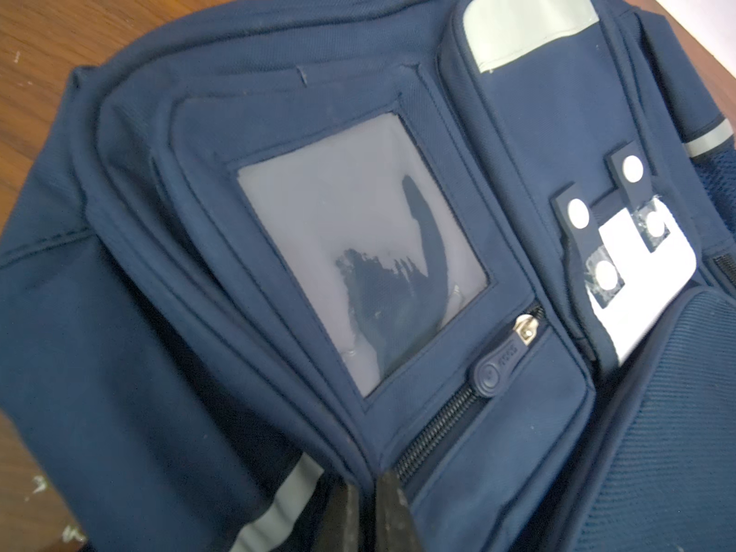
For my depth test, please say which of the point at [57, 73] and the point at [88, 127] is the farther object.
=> The point at [57, 73].
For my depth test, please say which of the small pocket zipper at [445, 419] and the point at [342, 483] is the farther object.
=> The small pocket zipper at [445, 419].
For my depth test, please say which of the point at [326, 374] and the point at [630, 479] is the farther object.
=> The point at [630, 479].
